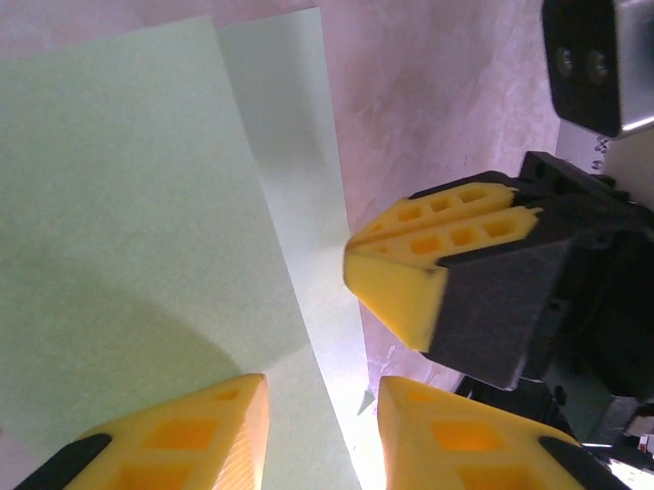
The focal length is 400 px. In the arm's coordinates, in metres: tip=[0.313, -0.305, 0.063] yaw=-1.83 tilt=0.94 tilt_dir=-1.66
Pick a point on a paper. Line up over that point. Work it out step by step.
Paper: at (146, 291)
Where the gripper would land: (199, 333)
Gap right in the picture ~ -0.014 m
Gap up in the picture ~ 0.019 m
Picture right, in the arm's axes = (cos(yaw), sin(yaw)) = (cos(-1.83), sin(-1.83)) = (-0.256, -0.967)
Picture up, in the arm's axes = (-sin(yaw), cos(yaw)) = (0.967, -0.256)
Move = gap right * picture right + gap up * picture up = -0.014 * (-0.256, -0.967) + 0.019 * (0.967, -0.256) = (0.022, 0.009) m
New position = tip + move = (0.313, -0.305) + (0.022, 0.009) = (0.335, -0.296) m
Distance to move = sqrt(0.022**2 + 0.009**2) = 0.024 m
Lined up before the move (within 0.02 m)? 0.024 >= 0.02, so no
